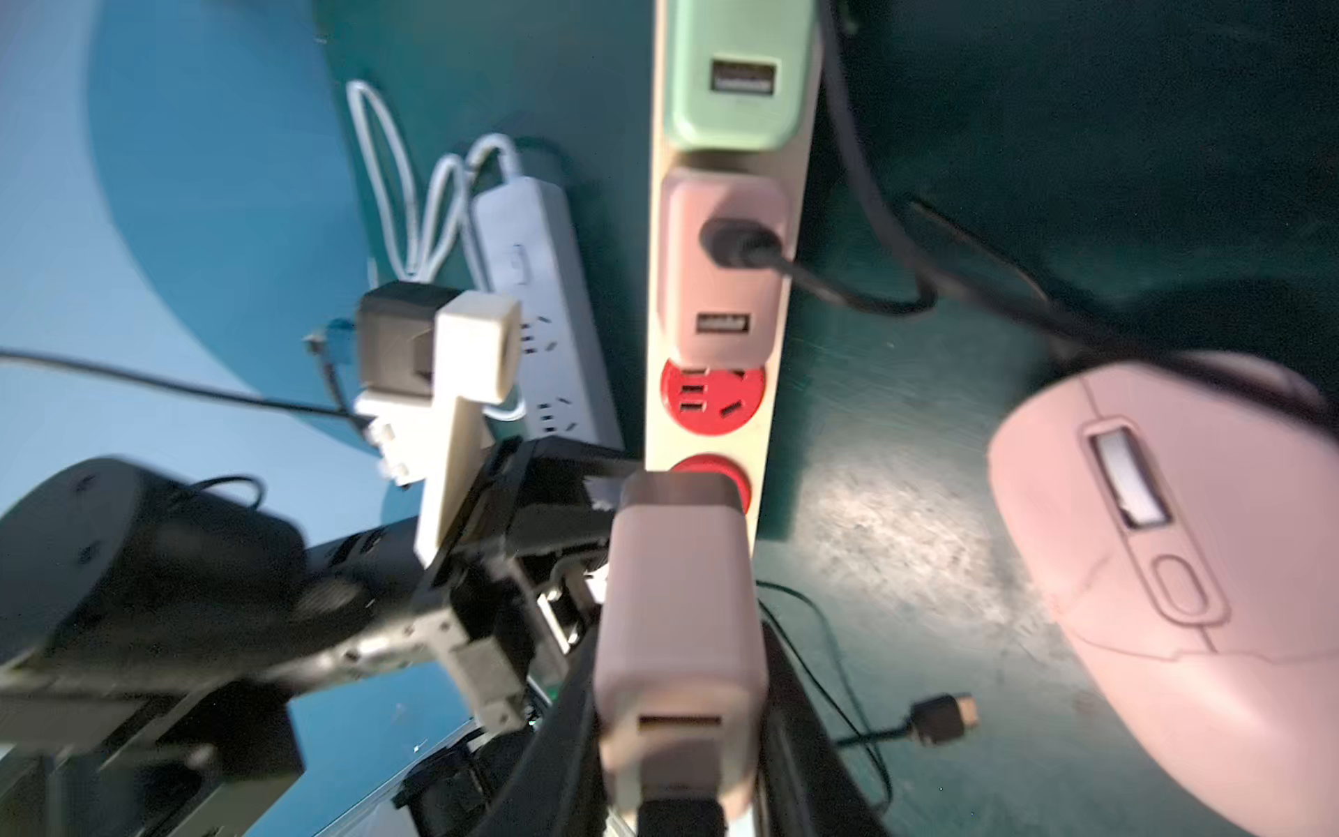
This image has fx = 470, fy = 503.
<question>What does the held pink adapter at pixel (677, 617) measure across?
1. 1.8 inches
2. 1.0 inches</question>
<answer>2</answer>
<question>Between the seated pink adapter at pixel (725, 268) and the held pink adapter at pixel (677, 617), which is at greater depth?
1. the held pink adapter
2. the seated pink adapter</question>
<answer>2</answer>
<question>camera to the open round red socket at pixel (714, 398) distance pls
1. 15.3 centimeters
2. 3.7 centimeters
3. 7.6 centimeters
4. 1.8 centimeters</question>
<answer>1</answer>
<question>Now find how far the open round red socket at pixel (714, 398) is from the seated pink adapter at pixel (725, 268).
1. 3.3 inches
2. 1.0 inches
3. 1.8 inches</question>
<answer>3</answer>
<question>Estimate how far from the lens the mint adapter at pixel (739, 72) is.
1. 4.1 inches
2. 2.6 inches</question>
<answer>1</answer>
